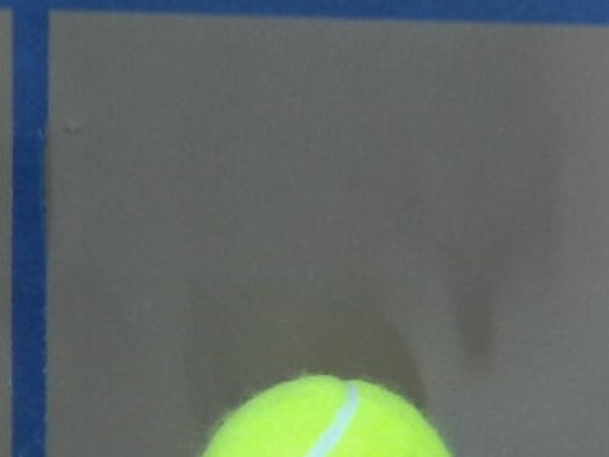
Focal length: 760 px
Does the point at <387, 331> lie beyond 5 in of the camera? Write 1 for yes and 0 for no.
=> 1
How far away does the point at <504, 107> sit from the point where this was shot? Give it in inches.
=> 8.6
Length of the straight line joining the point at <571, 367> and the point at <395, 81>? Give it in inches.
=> 4.0
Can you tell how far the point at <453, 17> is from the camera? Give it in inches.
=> 8.5
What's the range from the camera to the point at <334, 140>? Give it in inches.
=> 8.6
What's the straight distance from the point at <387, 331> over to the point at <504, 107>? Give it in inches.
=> 2.9
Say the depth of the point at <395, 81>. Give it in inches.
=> 8.6
